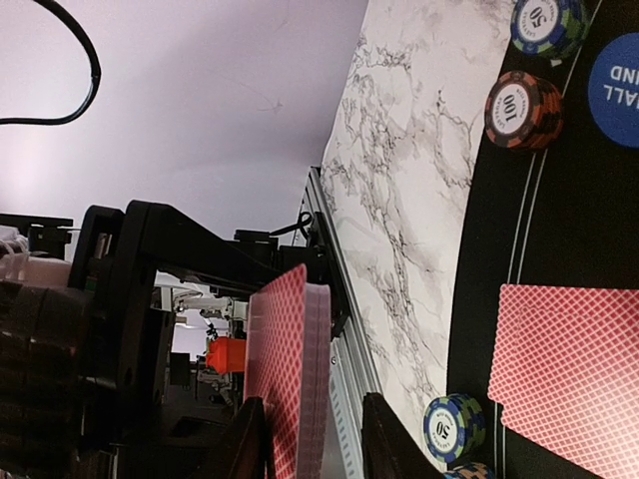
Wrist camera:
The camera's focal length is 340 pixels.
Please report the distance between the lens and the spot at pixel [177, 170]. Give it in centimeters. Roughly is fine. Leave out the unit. 60
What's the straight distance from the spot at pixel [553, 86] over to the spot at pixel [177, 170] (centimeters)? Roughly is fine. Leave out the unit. 60
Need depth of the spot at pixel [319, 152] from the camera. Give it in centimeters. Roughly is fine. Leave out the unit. 61
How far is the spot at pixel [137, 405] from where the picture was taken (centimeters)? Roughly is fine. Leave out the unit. 13
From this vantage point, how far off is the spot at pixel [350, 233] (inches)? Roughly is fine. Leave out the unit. 16
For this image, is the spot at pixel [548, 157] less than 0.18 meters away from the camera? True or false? True.
